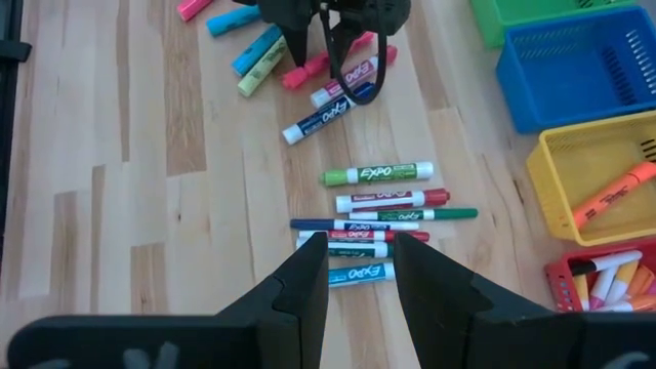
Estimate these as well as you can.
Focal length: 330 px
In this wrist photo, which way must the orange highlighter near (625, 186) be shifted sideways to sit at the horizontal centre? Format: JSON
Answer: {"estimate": "left"}
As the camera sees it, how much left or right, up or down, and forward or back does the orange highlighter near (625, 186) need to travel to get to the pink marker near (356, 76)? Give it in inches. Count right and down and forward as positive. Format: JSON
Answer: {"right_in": -11.0, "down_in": -5.0, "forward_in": 1.7}
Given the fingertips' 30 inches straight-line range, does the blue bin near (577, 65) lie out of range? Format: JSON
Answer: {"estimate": false}
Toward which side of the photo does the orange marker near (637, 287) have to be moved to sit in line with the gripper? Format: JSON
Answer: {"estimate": "left"}
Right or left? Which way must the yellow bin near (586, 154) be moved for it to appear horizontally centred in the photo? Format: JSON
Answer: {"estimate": "left"}
